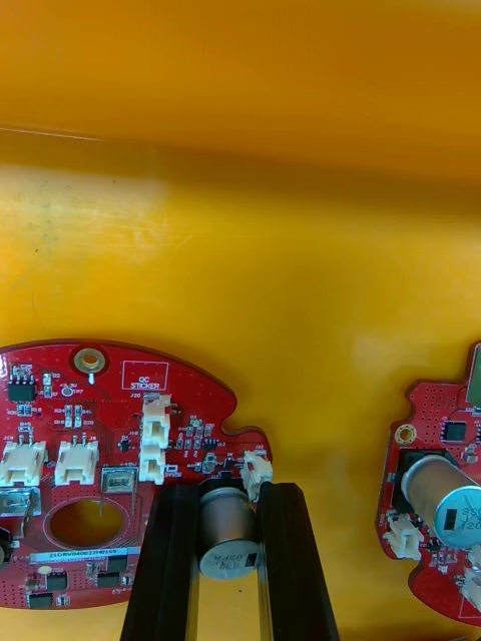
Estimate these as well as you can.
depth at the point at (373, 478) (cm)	11
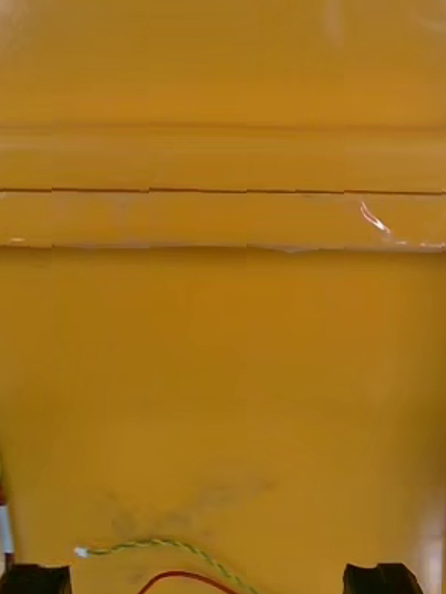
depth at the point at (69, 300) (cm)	24
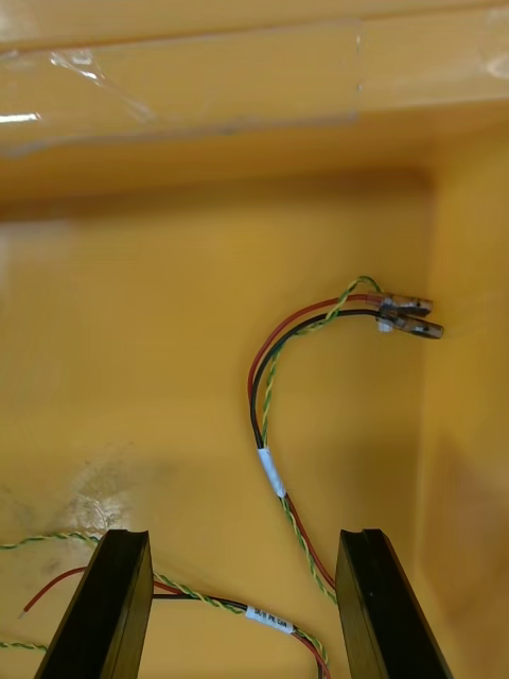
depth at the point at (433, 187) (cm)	14
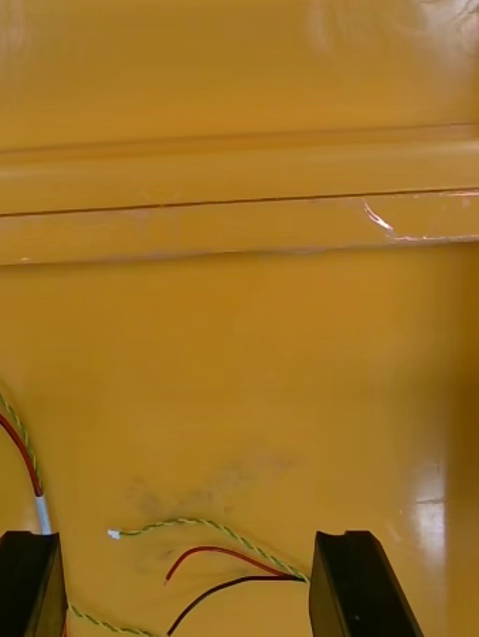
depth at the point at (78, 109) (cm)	21
